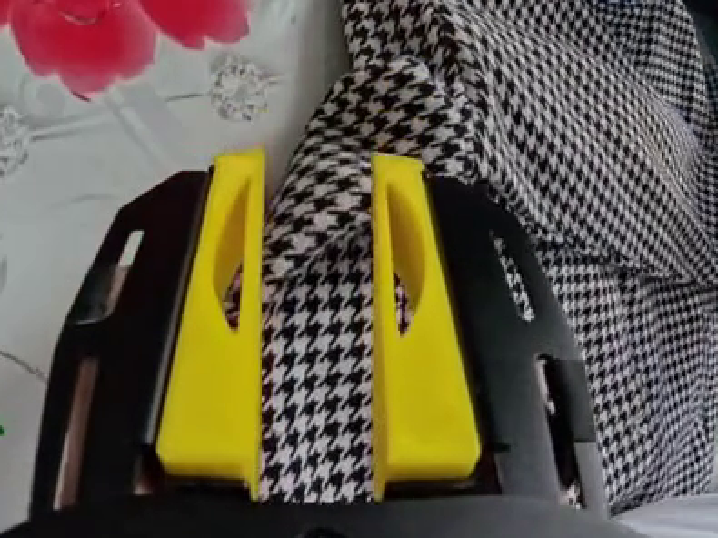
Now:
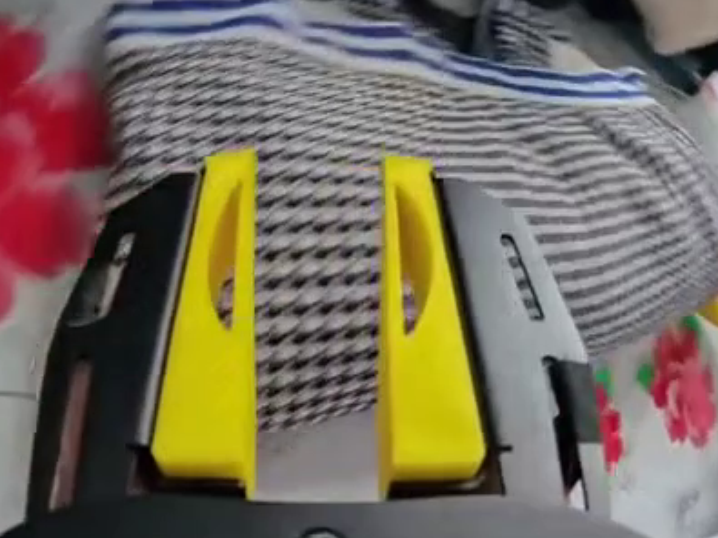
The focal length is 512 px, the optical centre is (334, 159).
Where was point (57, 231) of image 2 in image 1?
[208, 2]
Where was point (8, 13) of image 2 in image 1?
out of view
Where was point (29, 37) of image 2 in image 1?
out of view
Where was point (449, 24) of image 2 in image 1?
out of view
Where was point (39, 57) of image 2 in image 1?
out of view
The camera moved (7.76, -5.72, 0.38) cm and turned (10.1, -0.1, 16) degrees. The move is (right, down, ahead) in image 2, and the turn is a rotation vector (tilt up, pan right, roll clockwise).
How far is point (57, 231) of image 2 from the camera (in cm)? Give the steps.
In image 1: (208, 2)
Lens distortion: too large to triangulate
Depth ~ 27.0 cm
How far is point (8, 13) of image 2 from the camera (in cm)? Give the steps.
In image 1: out of view, so can't triangulate
Depth ~ 31.7 cm
